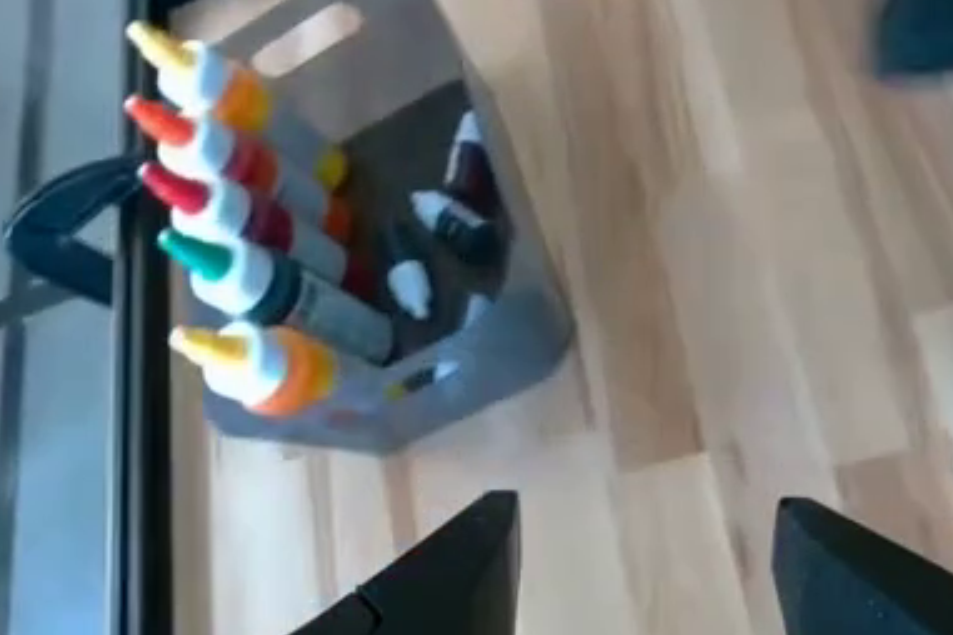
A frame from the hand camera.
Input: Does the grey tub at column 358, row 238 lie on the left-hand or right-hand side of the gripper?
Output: left
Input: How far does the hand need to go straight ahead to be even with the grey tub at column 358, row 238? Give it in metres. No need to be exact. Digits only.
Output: 0.32
